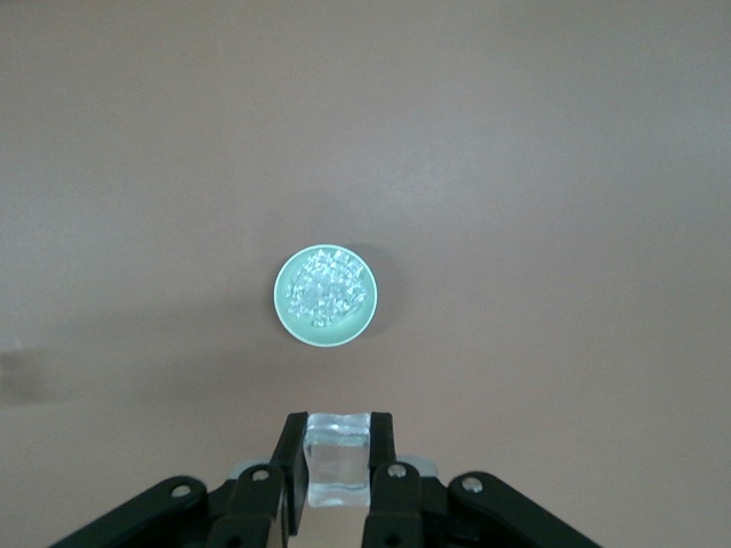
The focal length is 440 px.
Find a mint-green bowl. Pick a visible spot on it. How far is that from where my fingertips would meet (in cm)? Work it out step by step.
Where the fingertips would meet: at (338, 436), depth ~ 16.4 cm
Mint-green bowl: at (334, 336), depth ~ 60.2 cm
Forward = object depth - fingertip depth = 60.2 - 16.4 = 43.8 cm
Right of the fingertips ~ -3.5 cm
Down from the fingertips ~ 2.2 cm
Straight-line distance = sqrt(forward**2 + right**2 + down**2) = sqrt(43.8**2 + (-3.5)**2 + 2.2**2) = 44.0 cm
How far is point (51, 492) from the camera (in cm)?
65.0
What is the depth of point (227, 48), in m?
0.592
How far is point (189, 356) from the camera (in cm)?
63.5
